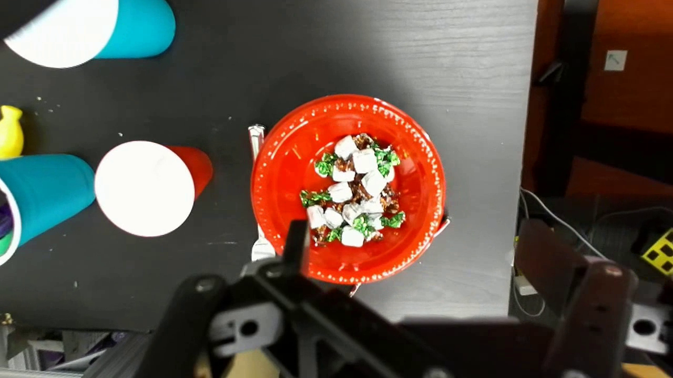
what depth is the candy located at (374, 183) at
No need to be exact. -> 37 cm.
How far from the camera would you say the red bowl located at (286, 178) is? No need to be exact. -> 36 cm.
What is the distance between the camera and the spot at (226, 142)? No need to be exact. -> 40 cm.
